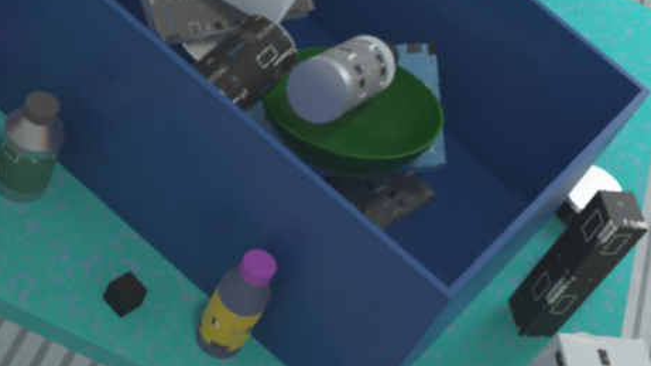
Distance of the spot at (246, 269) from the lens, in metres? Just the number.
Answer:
1.17
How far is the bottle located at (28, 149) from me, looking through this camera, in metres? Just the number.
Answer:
1.23
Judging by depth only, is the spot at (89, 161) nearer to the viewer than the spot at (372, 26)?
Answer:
Yes
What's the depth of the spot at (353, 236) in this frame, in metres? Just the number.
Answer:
1.14
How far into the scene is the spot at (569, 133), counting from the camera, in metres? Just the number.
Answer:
1.45
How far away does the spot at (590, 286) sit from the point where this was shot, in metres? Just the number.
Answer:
1.35
